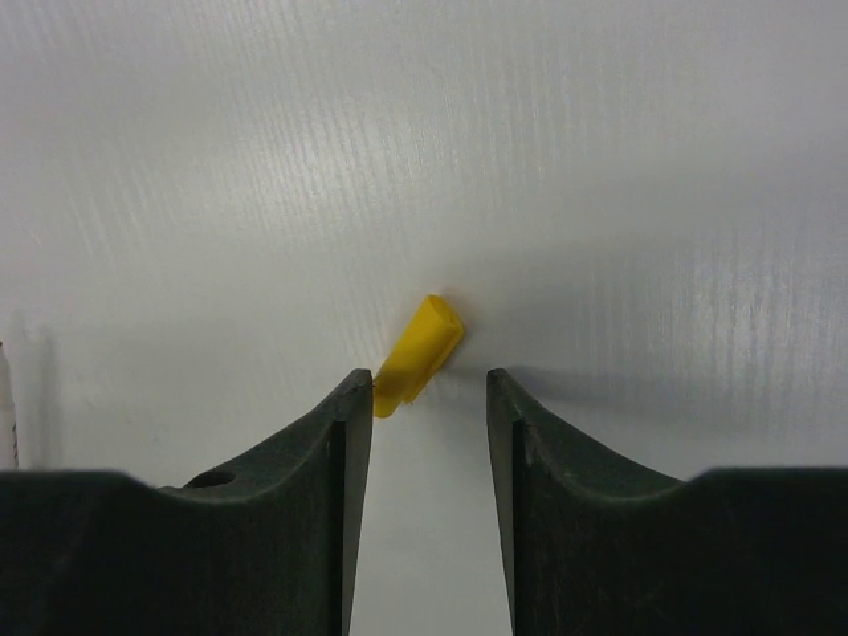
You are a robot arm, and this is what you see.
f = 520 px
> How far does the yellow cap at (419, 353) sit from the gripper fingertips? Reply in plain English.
Around 0.4 inches to the yellow cap at (419, 353).
